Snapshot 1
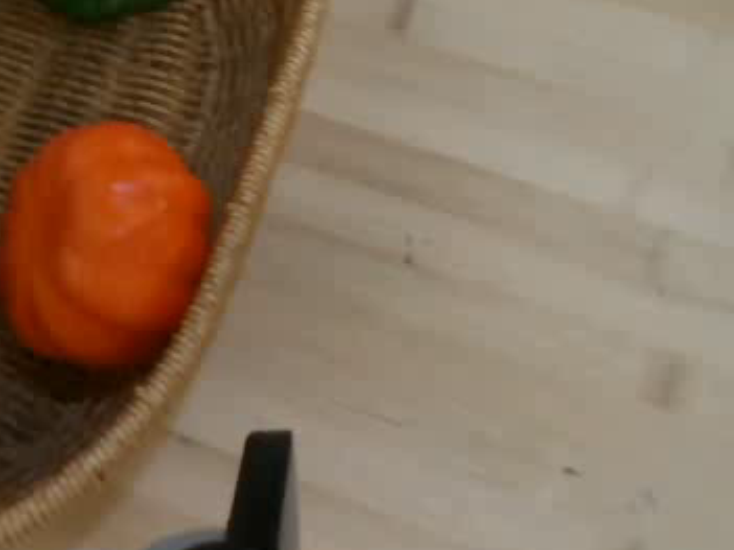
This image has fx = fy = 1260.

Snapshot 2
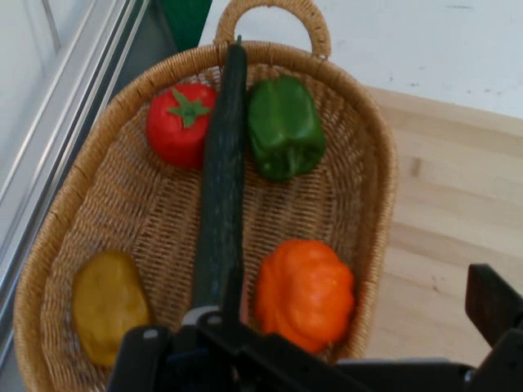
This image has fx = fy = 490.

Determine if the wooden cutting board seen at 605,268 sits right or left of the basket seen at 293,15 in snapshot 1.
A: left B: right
B
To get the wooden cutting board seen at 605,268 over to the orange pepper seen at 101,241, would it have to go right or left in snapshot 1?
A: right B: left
B
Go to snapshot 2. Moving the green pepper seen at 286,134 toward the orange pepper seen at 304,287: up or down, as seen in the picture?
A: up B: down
B
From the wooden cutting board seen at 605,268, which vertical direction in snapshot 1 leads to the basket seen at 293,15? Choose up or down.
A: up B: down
A
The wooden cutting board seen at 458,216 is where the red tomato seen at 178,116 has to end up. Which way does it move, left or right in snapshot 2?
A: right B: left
A
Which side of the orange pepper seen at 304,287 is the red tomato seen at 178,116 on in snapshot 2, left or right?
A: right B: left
B
